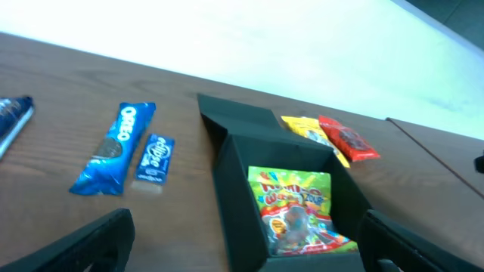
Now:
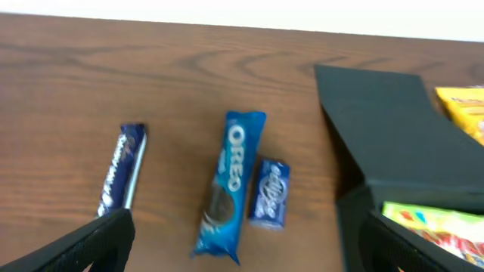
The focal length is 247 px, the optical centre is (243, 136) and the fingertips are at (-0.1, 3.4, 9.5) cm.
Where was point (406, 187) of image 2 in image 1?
[256, 139]
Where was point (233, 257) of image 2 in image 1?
[118, 188]
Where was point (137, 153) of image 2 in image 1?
[20, 117]
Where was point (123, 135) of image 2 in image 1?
[7, 99]
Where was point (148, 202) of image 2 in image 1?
[27, 158]
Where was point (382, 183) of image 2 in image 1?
[239, 134]
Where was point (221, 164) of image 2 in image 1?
[112, 127]
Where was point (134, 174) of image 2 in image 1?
[12, 132]
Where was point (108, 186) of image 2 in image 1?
out of view
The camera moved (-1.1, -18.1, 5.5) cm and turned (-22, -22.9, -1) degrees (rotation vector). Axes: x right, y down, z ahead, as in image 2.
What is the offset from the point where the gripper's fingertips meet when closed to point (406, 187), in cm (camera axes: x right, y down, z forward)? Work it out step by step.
In image 1: (256, 139)
Lens distortion: small
With the camera's turn undone = (256, 139) rotated by (22, 22.9, 1) degrees = (371, 34)
Parallax in y = 34 - 187 = -153 px
Pixels from centre = 34 - 136 = -102 px
Depth = (focal length * move down - pixels from centre * move ahead) / parallax = (247 * (-18.1) - (-102) * 5.5) / (-153) = (-4470.7 - (-561)) / (-153) = -3909.7 / (-153) = 25.6 cm
Right of the camera ~ 17.1 cm
Down from the camera ~ 5.4 cm
From the fingertips = (right, down, depth) - fingertips = (17.1, 5.4, 25.6) - (-0.1, 3.4, 9.5) = (17.2, 2.0, 16.1) cm
Would closing now pinch that exact spot? no
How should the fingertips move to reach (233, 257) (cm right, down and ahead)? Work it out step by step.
In image 1: (118, 188)
Lens distortion: small
With the camera's turn undone = (118, 188) rotated by (22, 22.9, 1) degrees = (227, 89)
Parallax in y = 89 - 257 = -168 px
Pixels from centre = 89 - 136 = -47 px
Depth = (focal length * move down - pixels from centre * move ahead) / parallax = (247 * (-18.1) - (-47) * 5.5) / (-168) = (-4470.7 - (-258.5)) / (-168) = -4212.2 / (-168) = 25.1 cm
Right of the camera = (x - centre x) * depth / focal length = (233 - 243) * 25.1 / 247 = -1.0 cm
Down from the camera = (y - centre y) * depth / focal length = (257 - 136) * 25.1 / 247 = 12.3 cm
From the fingertips = (right, down, depth) - fingertips = (-1.0, 12.3, 25.1) - (-0.1, 3.4, 9.5) = (-0.9, 8.9, 15.6) cm
Would closing now pinch that exact spot? no
